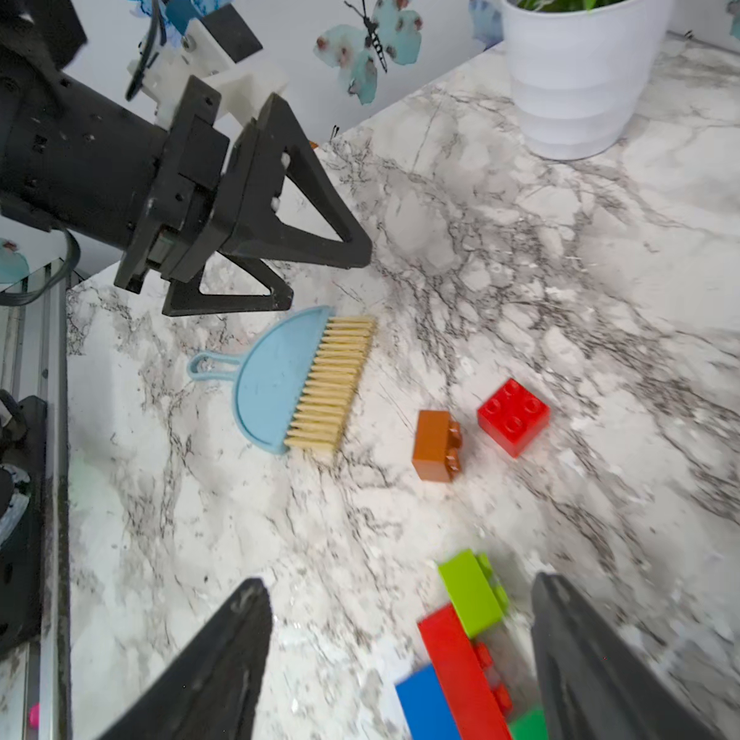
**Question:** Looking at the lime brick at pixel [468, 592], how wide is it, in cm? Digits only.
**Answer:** 2

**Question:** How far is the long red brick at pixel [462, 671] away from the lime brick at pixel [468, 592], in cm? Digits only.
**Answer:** 3

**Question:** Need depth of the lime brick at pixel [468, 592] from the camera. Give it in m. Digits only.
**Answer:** 0.20

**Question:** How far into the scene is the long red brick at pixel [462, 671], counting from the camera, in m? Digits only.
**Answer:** 0.18

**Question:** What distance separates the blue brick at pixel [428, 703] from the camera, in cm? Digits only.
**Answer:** 18

